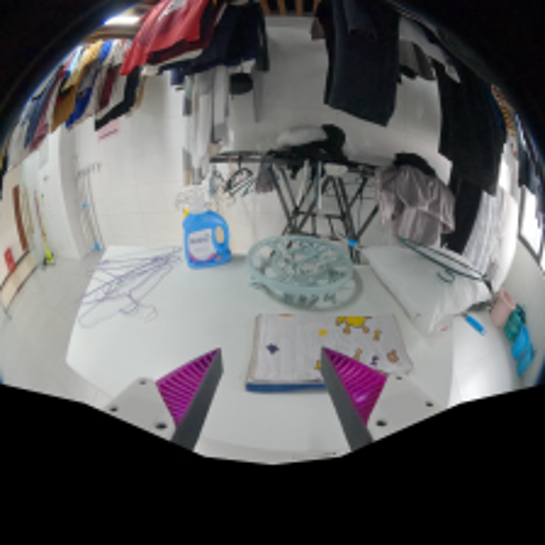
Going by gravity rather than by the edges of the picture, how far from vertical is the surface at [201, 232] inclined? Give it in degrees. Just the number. 1
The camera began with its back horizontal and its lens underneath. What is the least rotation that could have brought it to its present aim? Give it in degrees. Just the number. 56
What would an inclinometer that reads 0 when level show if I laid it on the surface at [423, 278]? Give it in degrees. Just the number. 26
